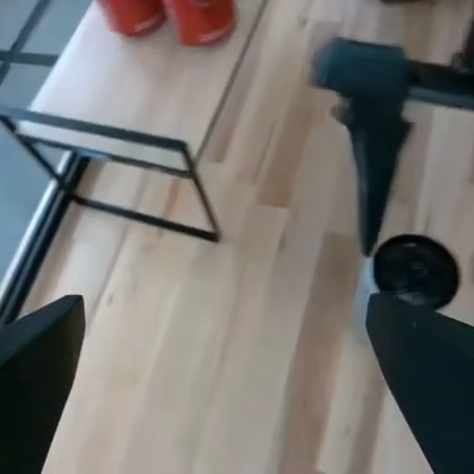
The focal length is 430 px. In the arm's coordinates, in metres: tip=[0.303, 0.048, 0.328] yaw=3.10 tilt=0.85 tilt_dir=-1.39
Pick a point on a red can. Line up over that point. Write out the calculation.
Red can: at (210, 32)
Spot straight below the gripper: (291, 418)
Offset right in the picture: about -0.032 m
Offset up in the picture: about 0.319 m
Picture right, in the arm's axes = (cos(yaw), sin(yaw)) = (cos(3.10), sin(3.10)) = (-0.999, 0.042)
Picture up, in the arm's axes = (-sin(yaw), cos(yaw)) = (-0.042, -0.999)
Move = offset right * picture right + offset up * picture up = -0.032 * (-0.999, 0.042) + 0.319 * (-0.042, -0.999) = (0.019, -0.320) m
Target = tip + move = (0.303, 0.048) + (0.019, -0.320) = (0.322, -0.272) m
Length of the move = sqrt(0.019^2 + (-0.320)^2) = 0.321 m
Lined up before the move (within 0.02 m)? 0.321 >= 0.02, so no
